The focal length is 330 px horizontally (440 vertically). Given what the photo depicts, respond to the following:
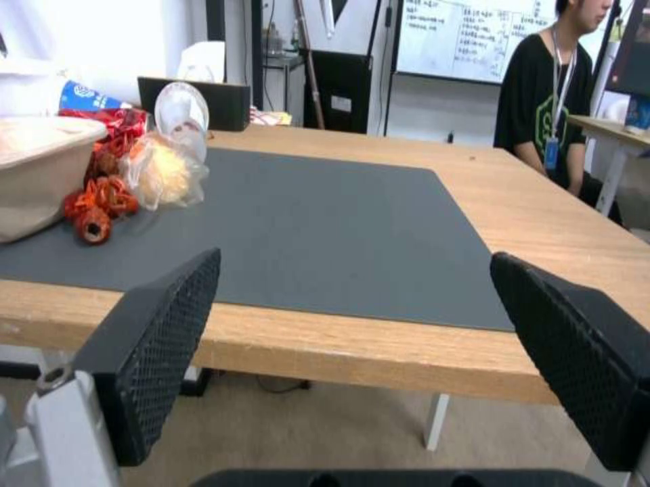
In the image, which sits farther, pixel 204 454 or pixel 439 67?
pixel 439 67

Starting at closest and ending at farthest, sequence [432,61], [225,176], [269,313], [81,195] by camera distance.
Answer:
1. [269,313]
2. [81,195]
3. [225,176]
4. [432,61]

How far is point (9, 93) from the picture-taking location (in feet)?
1.606

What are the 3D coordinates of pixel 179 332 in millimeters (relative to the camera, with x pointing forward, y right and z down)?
(85, -38, 17)

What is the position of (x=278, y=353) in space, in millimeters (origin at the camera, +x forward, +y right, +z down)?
(220, -32, 55)

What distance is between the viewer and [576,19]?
4.844 ft

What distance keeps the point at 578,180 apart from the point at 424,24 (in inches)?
50.58

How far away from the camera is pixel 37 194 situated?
30.1 centimetres

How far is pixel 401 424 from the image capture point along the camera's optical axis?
1.105 m

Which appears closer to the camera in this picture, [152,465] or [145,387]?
[145,387]

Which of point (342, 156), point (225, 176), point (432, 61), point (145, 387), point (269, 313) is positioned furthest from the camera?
point (432, 61)

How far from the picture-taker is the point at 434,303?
0.879 ft

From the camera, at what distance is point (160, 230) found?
34.5 cm

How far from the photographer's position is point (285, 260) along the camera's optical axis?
0.311 meters

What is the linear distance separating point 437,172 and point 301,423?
791 millimetres

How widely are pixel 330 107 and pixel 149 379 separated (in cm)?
280.4

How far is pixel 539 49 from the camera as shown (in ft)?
5.152

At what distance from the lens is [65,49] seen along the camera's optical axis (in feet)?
2.582

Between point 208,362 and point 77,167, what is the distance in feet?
0.788

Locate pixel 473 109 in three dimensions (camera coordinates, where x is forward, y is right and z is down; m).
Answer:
(2.767, 1.249, -0.862)

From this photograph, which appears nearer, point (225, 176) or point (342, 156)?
point (225, 176)

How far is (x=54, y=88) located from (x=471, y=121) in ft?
9.525

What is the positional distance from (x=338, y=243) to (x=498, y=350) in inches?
6.57
